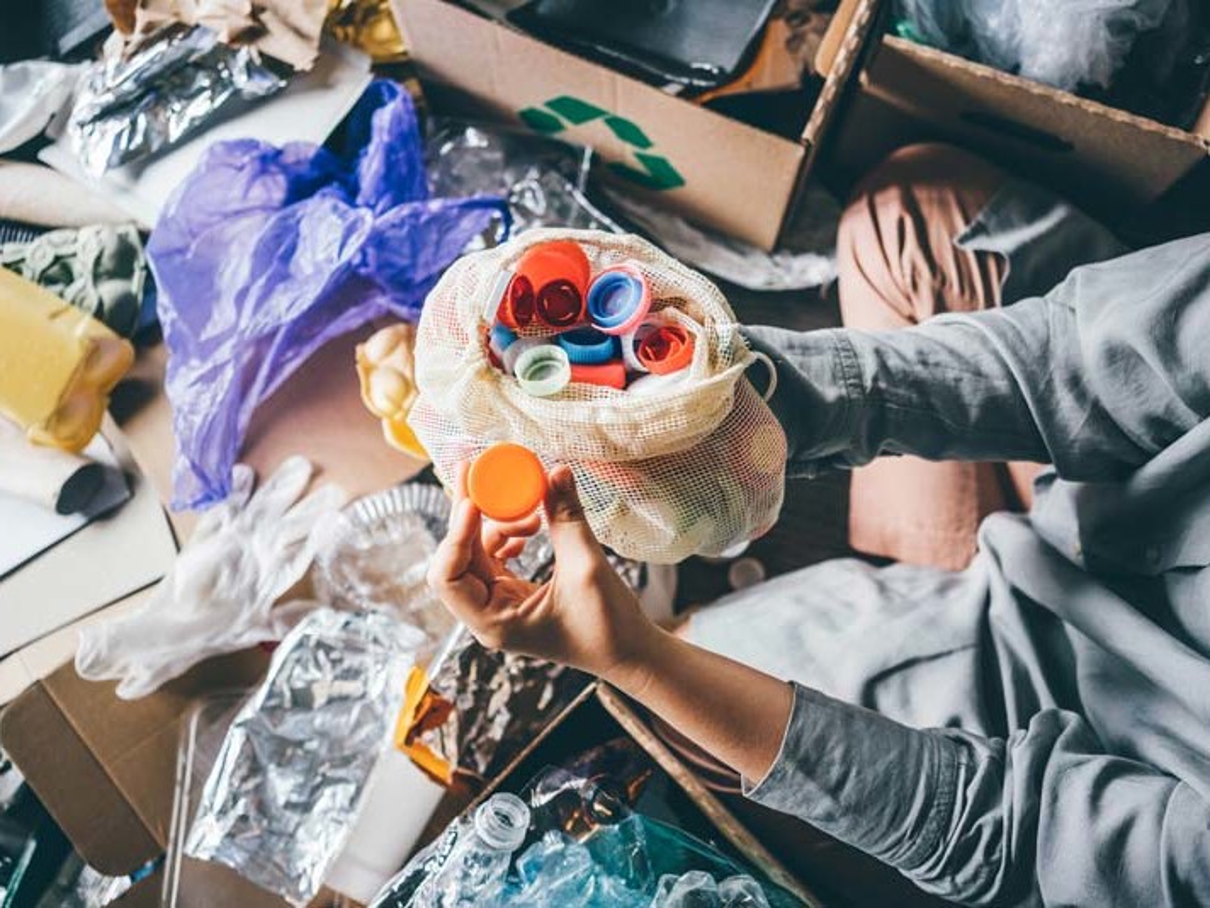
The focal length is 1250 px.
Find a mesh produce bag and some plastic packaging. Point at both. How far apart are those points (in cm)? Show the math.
Mesh produce bag: pixel (612, 434), depth ~ 60.4 cm
Plastic packaging: pixel (291, 269), depth ~ 87.2 cm
Gap across the image ~ 25.2 cm
Depth gap = 87.2 - 60.4 = 26.8 cm
Total distance = sqrt(gap across the image**2 + depth gap**2) = sqrt(25.2**2 + 26.8**2) = 36.8 cm
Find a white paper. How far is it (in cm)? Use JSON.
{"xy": [252, 123], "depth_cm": 93.2}
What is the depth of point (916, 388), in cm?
68.5
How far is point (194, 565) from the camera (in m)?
0.859
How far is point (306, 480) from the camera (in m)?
0.897
